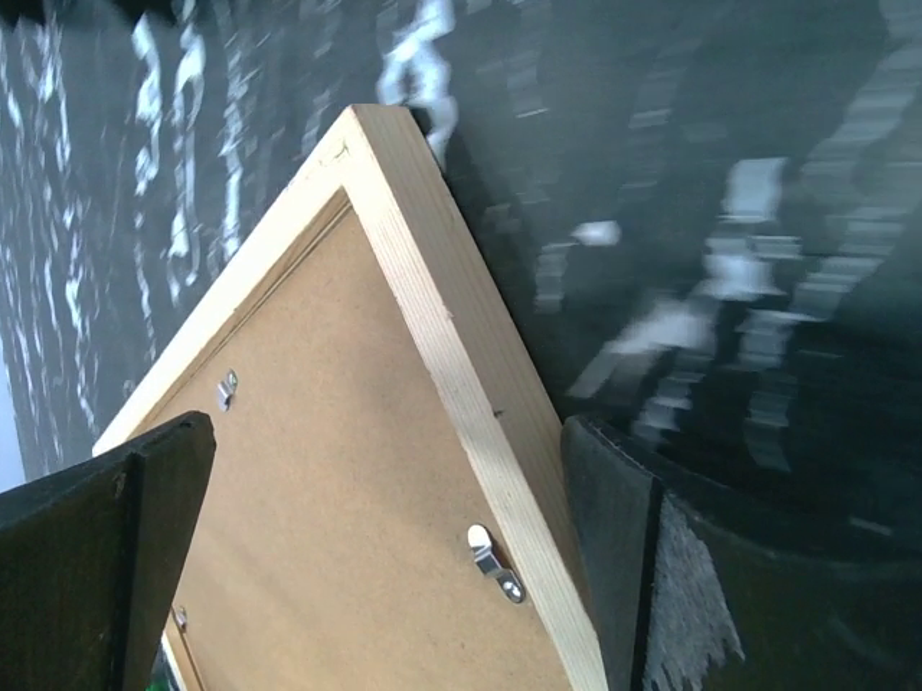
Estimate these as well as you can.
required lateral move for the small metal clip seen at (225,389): left
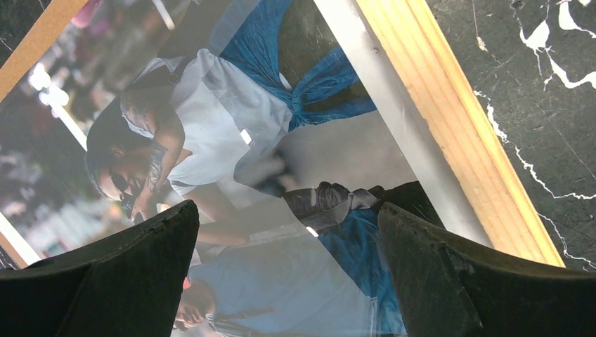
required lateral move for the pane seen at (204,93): left
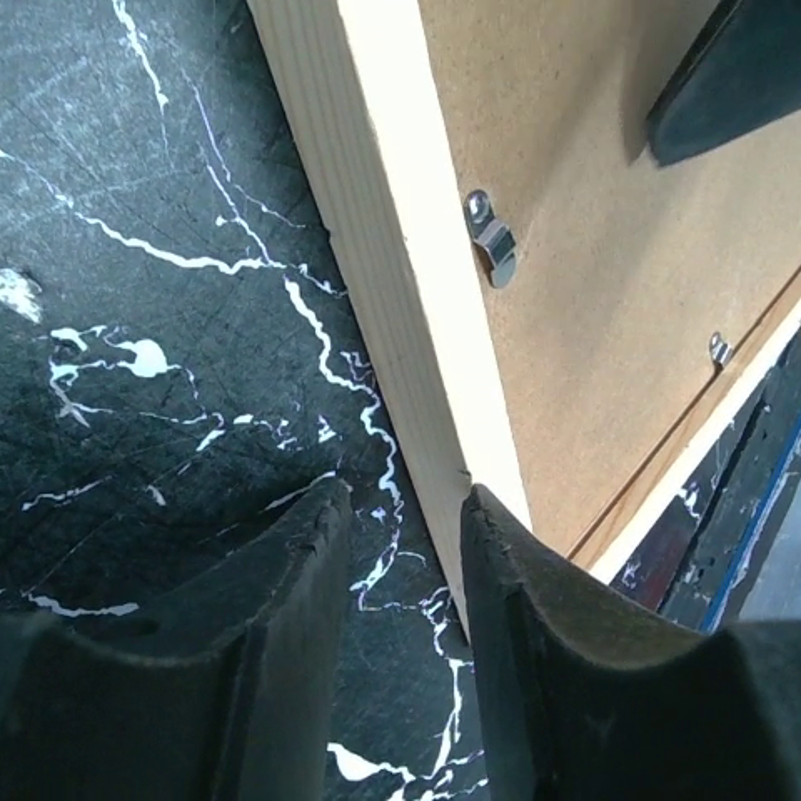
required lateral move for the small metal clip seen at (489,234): right
